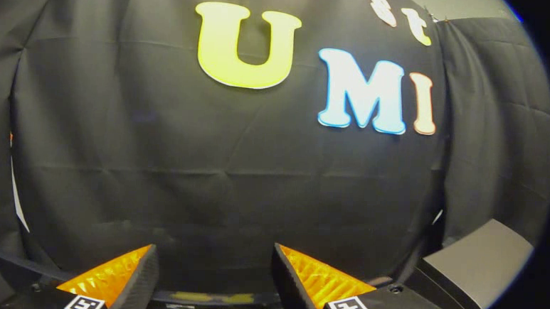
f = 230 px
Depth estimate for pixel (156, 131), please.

About 50.1 cm.

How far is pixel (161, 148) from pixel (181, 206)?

About 18.1 cm.

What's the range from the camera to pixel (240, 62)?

About 57.0 cm.

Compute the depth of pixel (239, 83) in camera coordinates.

About 57.4 cm.

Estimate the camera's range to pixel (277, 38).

About 60.2 cm.

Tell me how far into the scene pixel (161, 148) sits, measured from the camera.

About 51.4 cm.

